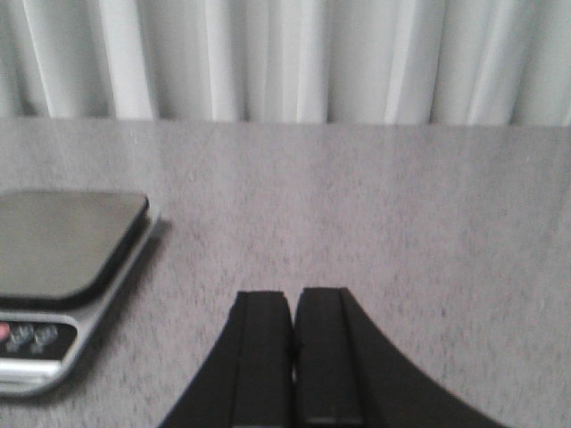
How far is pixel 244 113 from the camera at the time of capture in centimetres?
69.7

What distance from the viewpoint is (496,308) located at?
1.046 feet

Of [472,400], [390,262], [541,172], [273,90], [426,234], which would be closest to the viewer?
[472,400]

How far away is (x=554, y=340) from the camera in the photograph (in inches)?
11.55

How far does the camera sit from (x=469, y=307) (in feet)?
1.05

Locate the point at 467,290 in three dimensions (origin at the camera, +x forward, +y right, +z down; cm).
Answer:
(33.6, 14.1, 6.6)

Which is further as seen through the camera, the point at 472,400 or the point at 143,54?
the point at 143,54

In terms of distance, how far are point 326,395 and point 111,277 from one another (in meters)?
0.27

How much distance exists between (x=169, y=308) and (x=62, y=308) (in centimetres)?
6.9

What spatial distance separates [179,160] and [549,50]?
544 mm

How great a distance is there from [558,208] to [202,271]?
35.8cm

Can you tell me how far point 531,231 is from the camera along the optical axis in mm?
409

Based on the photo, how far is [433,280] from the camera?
0.35m

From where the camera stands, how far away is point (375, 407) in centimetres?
6.7

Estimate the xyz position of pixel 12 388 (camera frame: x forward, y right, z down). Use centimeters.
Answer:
(23.8, -14.5, 9.9)

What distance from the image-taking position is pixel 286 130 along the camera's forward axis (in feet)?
2.12

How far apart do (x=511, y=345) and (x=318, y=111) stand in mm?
464

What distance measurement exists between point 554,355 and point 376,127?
1.439 ft

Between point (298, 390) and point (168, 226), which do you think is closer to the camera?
point (298, 390)

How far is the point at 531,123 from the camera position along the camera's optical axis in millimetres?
689

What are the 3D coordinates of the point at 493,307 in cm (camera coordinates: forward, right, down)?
(32.1, 15.3, 7.5)

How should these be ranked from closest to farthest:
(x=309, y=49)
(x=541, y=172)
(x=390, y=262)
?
(x=390, y=262), (x=541, y=172), (x=309, y=49)
